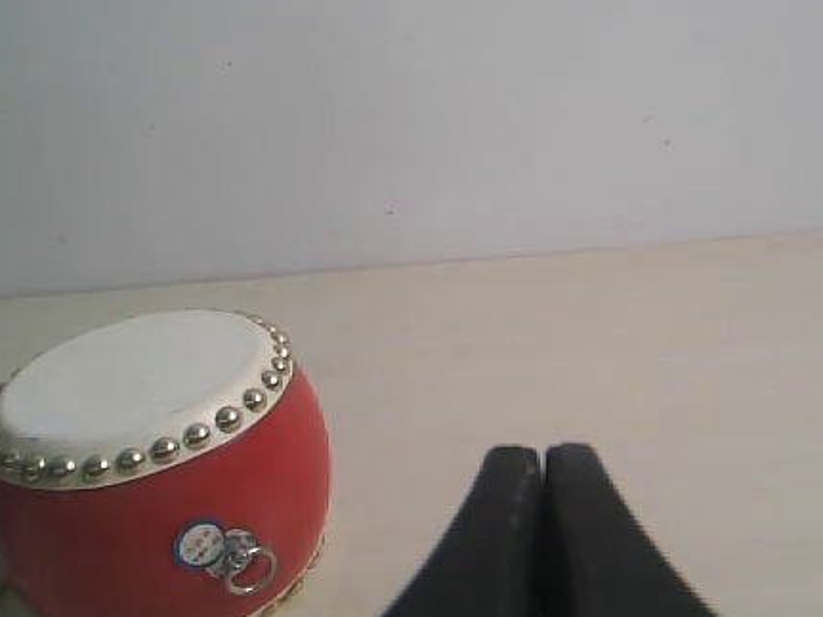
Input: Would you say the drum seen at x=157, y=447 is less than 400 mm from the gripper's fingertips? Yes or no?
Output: Yes
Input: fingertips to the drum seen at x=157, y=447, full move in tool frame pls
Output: Left: 135 mm, down: 112 mm, forward: 197 mm
